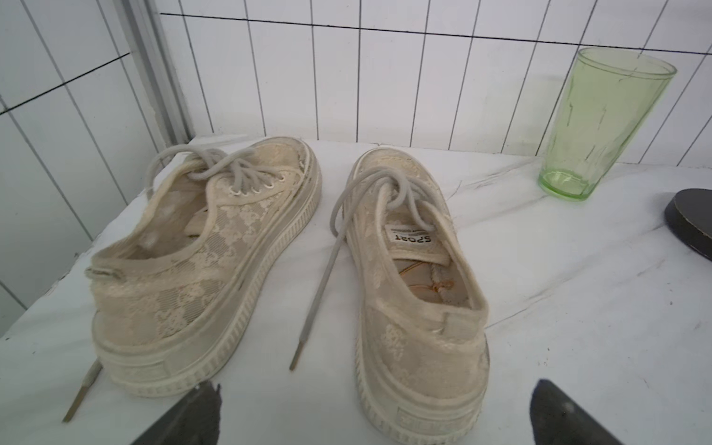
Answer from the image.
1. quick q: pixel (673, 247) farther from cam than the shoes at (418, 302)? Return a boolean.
True
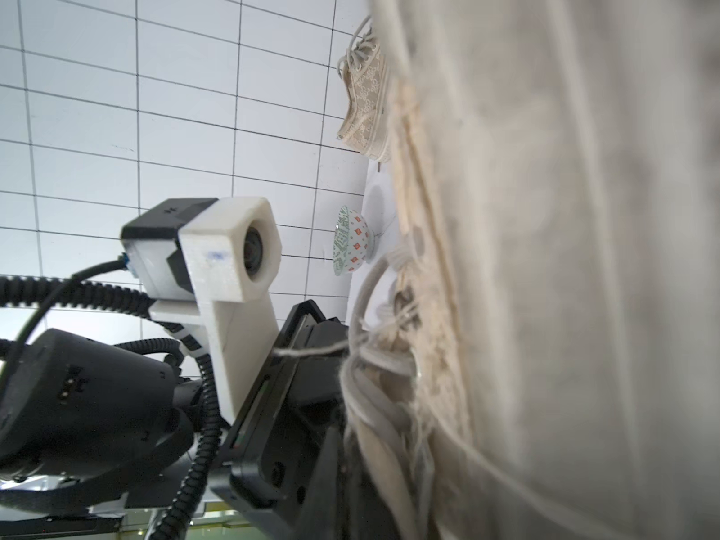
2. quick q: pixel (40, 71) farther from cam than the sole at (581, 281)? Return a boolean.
True
